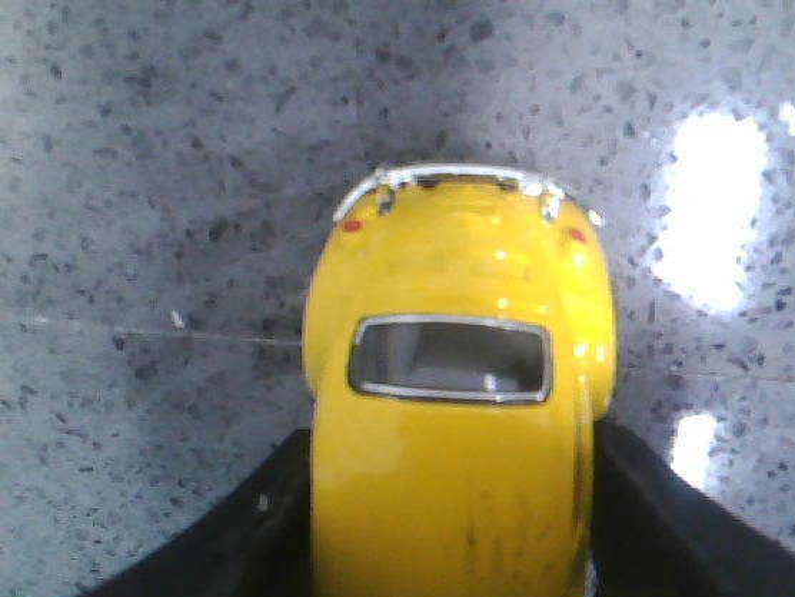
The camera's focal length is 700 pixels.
Input: In a horizontally flipped print of this photo, which half, right or left, should you tell a friend to check for the bright glare strip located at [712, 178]?
Output: left
Input: If you push the bright glare strip toward the centre of the photo, on which side of it are you, right or left?
Output: right
Input: Reading the image line by line, starting at the top like a page of text, which of the bright glare strip or the yellow beetle comes later?
Output: the yellow beetle
Input: Sliding a ruler held flat across the picture from its top edge downward, which of the bright glare strip or the yellow beetle does the ruler reach first?
Output: the bright glare strip
